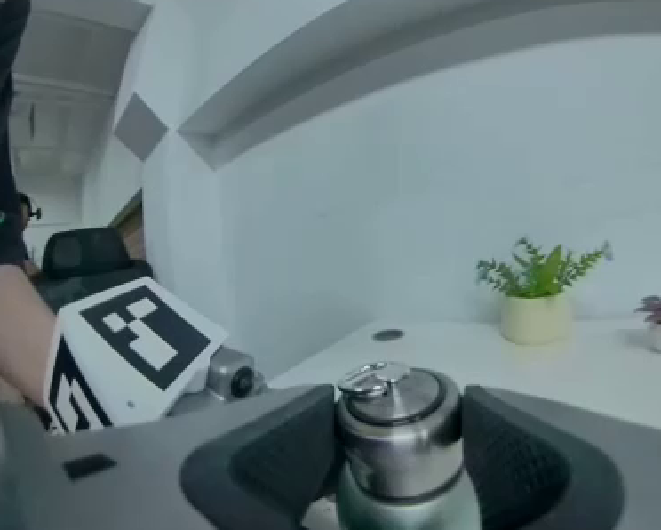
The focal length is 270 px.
Q1. How far does point (212, 143) lie from the point of view of this shot?
A1. 107.6 centimetres

Q2. How far from point (301, 184) is the potted plant at (539, 292)? Answer can't see it if you can't see it.
A2. 66.5 centimetres

Q3. What is the distance between the camera and point (238, 59)?
A3. 67.3 centimetres

